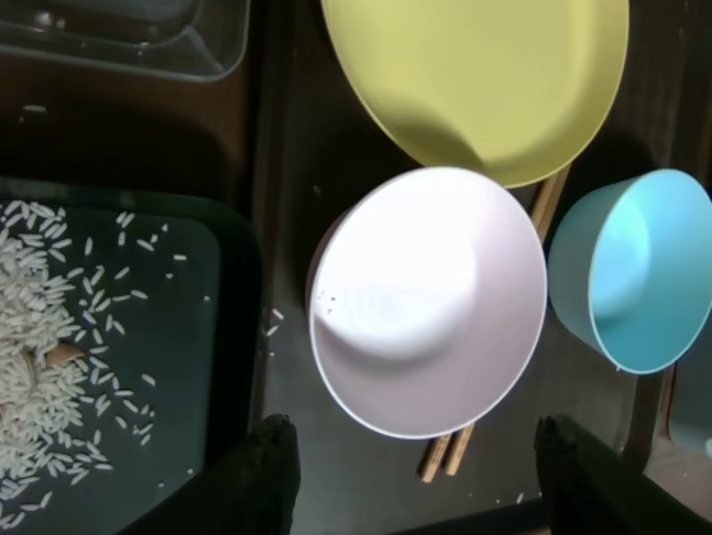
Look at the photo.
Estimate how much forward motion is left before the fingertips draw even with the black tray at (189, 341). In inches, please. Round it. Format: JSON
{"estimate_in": 4}
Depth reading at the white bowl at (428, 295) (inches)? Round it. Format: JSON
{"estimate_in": 10}
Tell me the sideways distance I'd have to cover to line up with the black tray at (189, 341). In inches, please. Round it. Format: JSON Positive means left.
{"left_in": 4}
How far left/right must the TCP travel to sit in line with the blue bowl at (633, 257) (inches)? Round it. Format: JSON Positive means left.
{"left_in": -6}
